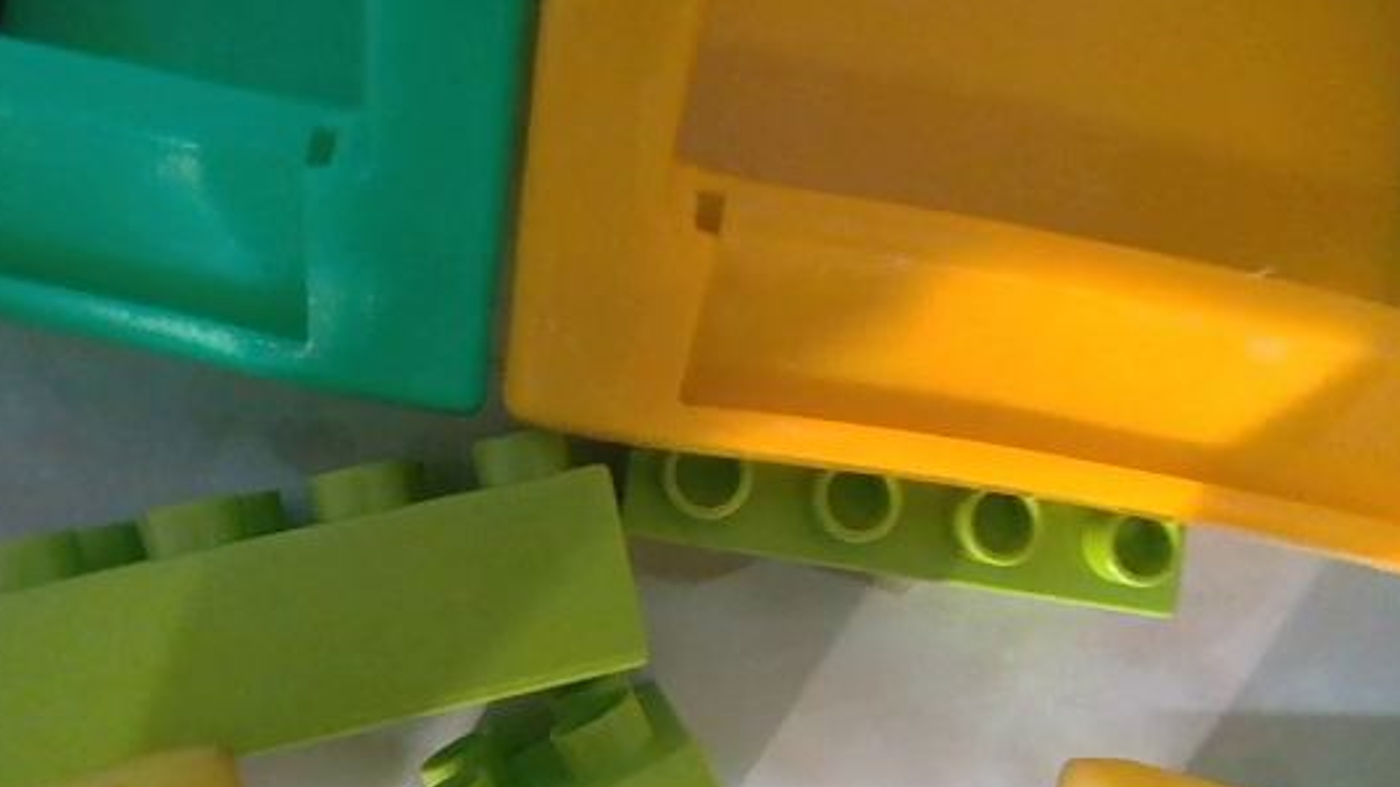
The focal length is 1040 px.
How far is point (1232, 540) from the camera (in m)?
0.14
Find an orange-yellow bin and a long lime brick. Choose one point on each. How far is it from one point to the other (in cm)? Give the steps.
Orange-yellow bin: at (1032, 143), depth: about 13.2 cm
Long lime brick: at (261, 638), depth: about 9.4 cm
Offset across the image: about 10.1 cm
Depth offset = 13.2 - 9.4 = 3.8 cm
Distance = sqrt(offset across the image^2 + depth offset^2) = sqrt(10.1^2 + 3.8^2) = 10.8 cm
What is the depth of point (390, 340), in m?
0.09
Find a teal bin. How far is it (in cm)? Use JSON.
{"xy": [230, 138], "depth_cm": 8.1}
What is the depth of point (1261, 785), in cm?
13.6
